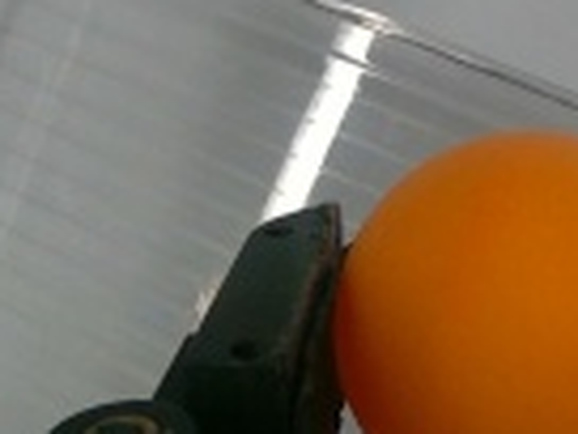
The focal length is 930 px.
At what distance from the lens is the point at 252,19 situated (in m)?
0.260

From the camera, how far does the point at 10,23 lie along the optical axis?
287 millimetres

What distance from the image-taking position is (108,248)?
27.4cm

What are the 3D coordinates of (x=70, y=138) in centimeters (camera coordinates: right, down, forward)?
(-6.1, -2.3, 27.9)

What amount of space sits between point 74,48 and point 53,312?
0.076 metres

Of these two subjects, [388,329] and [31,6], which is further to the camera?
[31,6]

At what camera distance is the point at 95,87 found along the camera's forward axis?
0.906ft

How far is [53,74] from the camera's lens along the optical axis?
0.281 metres

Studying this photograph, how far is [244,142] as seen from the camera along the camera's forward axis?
0.850ft

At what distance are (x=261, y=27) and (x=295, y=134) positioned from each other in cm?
3.1

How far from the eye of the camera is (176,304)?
0.266m

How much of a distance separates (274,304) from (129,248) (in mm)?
198

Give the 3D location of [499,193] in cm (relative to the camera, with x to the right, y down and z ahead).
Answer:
(1.9, -0.2, 8.0)

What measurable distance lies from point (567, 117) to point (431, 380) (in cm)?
16.9

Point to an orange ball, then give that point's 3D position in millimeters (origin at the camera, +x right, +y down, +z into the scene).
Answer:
(533, 325), at (20, 9, 73)

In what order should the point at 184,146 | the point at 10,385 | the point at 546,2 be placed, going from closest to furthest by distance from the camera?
1. the point at 546,2
2. the point at 184,146
3. the point at 10,385

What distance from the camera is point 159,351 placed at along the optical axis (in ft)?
0.878

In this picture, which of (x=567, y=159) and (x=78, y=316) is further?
(x=78, y=316)
